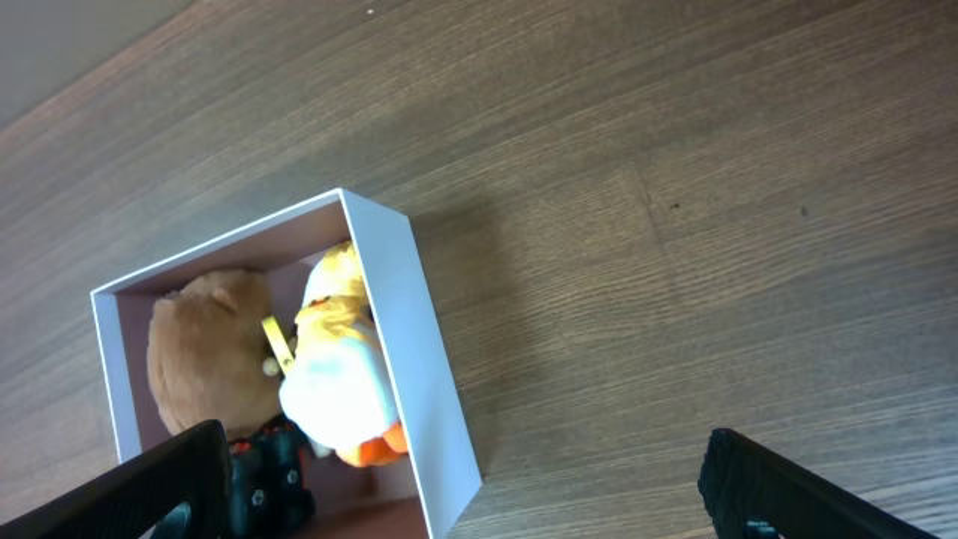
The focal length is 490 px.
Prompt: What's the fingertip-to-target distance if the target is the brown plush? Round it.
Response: 25 cm

